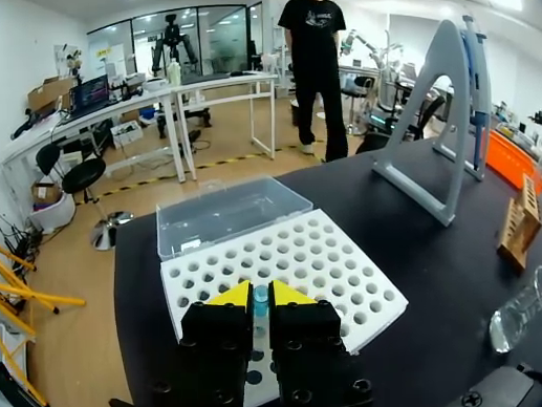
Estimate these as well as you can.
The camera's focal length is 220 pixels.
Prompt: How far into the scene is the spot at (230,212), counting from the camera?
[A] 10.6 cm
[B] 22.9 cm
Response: [B] 22.9 cm

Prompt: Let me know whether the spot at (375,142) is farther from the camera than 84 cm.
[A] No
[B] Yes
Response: [B] Yes

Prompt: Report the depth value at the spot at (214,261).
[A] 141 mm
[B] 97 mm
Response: [A] 141 mm

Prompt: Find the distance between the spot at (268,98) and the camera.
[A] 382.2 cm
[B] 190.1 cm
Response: [A] 382.2 cm

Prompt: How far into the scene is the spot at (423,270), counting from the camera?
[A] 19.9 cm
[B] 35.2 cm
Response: [A] 19.9 cm

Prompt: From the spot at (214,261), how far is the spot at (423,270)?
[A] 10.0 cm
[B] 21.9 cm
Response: [B] 21.9 cm

